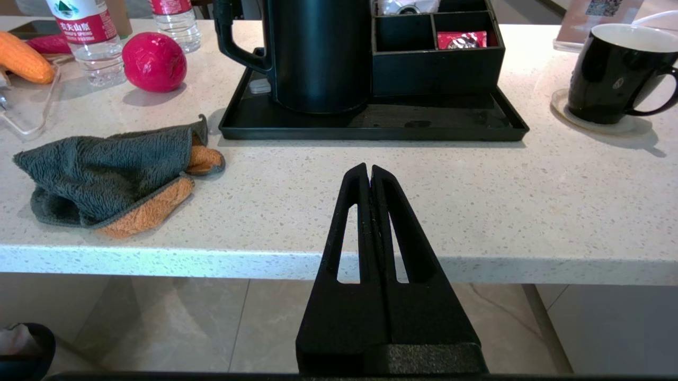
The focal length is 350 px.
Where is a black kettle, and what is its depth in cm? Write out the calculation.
Position in the image: (314, 64)
Edge pixels: (229, 56), (371, 56)
Apparent span = 371 - 229 = 142 px
Real span ≈ 17.2 cm
Depth = focal length * real span / apparent span = 350 * 17.2 / 142 = 42.4 cm
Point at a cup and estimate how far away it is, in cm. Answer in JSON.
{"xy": [627, 60], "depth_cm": 37.4}
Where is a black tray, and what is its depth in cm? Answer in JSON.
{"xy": [469, 117], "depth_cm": 44.3}
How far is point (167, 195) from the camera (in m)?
0.311
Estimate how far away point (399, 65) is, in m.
0.444
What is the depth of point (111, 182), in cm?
30.6
